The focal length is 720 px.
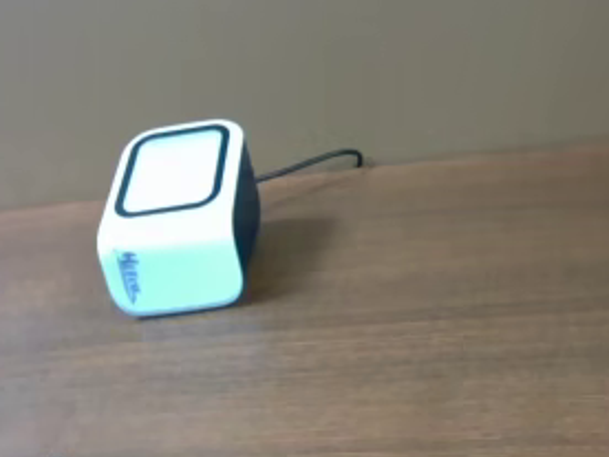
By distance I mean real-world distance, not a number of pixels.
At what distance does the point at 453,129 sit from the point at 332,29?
0.129 meters

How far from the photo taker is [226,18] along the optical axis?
0.601 metres

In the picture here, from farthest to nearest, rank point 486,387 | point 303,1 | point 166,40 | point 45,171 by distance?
point 45,171 > point 166,40 > point 303,1 > point 486,387

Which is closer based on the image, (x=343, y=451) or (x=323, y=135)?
(x=343, y=451)

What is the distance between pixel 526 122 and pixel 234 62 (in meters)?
0.249

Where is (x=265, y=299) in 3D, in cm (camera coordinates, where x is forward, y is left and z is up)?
(47.4, 2.3, -4.6)

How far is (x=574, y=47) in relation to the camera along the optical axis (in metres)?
0.545

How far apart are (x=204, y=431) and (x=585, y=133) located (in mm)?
394

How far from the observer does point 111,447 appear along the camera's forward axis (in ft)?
1.261

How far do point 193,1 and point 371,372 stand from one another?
1.180ft

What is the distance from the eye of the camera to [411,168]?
60.0 centimetres

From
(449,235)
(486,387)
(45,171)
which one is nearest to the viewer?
(486,387)

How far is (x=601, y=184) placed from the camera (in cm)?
50.2

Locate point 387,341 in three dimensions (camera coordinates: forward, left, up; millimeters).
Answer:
(404, -48, -64)

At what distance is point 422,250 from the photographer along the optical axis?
1.576ft

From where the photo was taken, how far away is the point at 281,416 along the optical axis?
1.221 ft

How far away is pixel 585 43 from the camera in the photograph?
0.541 metres

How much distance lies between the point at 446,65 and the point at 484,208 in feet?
0.442

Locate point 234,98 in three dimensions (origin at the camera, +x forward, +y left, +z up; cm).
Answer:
(63.2, 5.6, 11.1)

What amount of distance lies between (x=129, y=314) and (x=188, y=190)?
93 millimetres

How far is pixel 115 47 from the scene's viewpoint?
0.634 m

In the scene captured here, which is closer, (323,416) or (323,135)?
(323,416)

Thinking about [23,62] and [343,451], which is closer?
[343,451]
